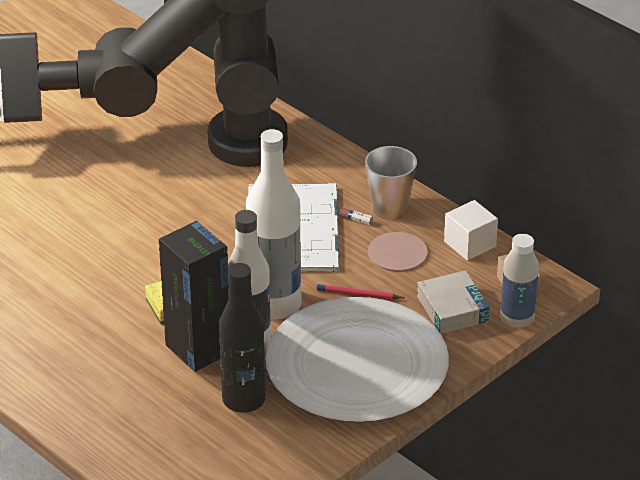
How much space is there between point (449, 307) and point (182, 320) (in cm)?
38.8

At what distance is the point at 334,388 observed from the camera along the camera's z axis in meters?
2.943

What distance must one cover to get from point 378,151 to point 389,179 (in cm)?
7.1

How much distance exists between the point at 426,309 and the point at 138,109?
55.9cm

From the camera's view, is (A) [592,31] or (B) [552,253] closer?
(A) [592,31]

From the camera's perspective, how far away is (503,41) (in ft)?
11.090

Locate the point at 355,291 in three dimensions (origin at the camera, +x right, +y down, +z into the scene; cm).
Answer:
(5.2, 7.5, 309.4)

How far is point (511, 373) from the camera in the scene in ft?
12.392

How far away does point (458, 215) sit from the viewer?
124.18 inches

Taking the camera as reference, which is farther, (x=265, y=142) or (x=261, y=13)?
(x=261, y=13)

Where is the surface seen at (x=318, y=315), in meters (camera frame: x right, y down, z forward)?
(-0.002, 0.108, 3.048)

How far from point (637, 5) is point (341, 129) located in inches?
71.03

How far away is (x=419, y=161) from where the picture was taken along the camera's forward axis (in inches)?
145.07

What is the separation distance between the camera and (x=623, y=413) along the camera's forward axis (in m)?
3.599

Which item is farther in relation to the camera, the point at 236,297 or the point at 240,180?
the point at 240,180

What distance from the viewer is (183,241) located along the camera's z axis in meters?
2.886

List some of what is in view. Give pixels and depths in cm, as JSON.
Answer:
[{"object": "cup", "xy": [390, 180], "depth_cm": 317.2}, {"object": "coaster", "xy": [397, 251], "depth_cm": 317.1}]

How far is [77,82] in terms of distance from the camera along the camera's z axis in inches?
128.09
